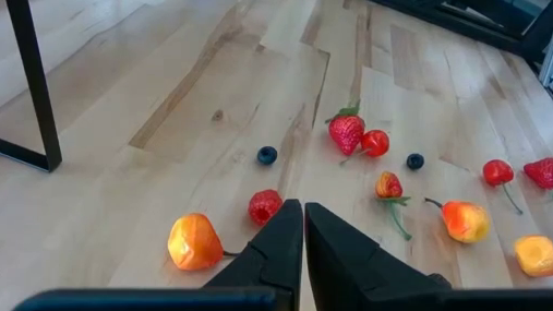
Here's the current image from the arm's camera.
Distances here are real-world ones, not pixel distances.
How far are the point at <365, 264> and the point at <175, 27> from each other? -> 39.3 centimetres
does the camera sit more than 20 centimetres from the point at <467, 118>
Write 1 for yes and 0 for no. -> 1
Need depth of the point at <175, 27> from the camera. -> 39.7 centimetres
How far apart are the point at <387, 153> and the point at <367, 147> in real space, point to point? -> 3.1 centimetres
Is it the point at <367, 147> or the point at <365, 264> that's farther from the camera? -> the point at <367, 147>
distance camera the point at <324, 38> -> 47.4 centimetres
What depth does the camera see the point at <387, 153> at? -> 34.7 centimetres
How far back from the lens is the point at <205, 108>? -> 32.0 centimetres
